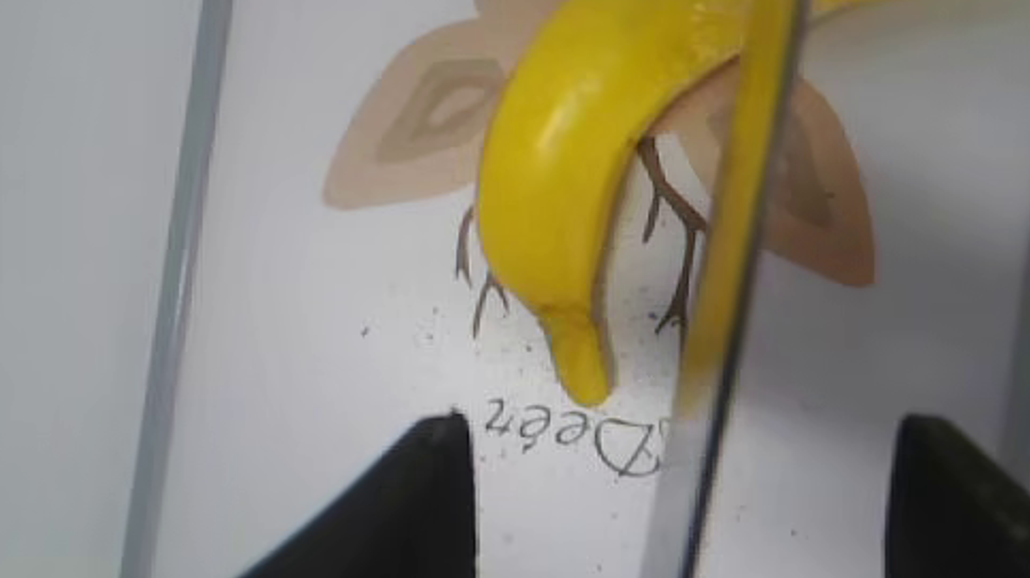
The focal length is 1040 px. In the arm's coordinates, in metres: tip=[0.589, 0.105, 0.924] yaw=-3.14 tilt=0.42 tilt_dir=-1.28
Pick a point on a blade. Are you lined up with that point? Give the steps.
Blade: at (751, 229)
Going straight down, the gripper lands at: (740, 374)
Error right in the picture ≈ 0.002 m
Error up in the picture ≈ 0.036 m
Picture right, in the arm's axes = (cos(yaw), sin(yaw)) = (cos(-3.14), sin(-3.14)) = (-1.000, -0.002)
Picture up, in the arm's axes = (-sin(yaw), cos(yaw)) = (0.002, -1.000)
Move = error right × picture right + error up × picture up = 0.002 × (-1.000, -0.002) + 0.036 × (0.002, -1.000) = (-0.002, -0.036) m
Target = tip + move = (0.589, 0.105) + (-0.002, -0.036) = (0.587, 0.069) m
Length of the move = √((-0.002)² + (-0.036)²) = 0.036 m
Lined up (within 0.02 m)? 0.036 ≥ 0.02, so no
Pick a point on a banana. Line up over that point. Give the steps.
Banana: at (613, 101)
Going straight down, the gripper lands at: (740, 374)
Error right in the picture ≈ -0.028 m
Error up in the picture ≈ 0.063 m
Picture right, in the arm's axes = (cos(yaw), sin(yaw)) = (cos(-3.14), sin(-3.14)) = (-1.000, -0.002)
Picture up, in the arm's axes = (-sin(yaw), cos(yaw)) = (0.002, -1.000)
Move = error right × picture right + error up × picture up = -0.028 × (-1.000, -0.002) + 0.063 × (0.002, -1.000) = (0.028, -0.063) m
Target = tip + move = (0.589, 0.105) + (0.028, -0.063) = (0.617, 0.042) m
Length of the move = √(0.028² + (-0.063)²) = 0.069 m
Lined up before the move (within 0.02 m)? 0.069 ≥ 0.02, so no
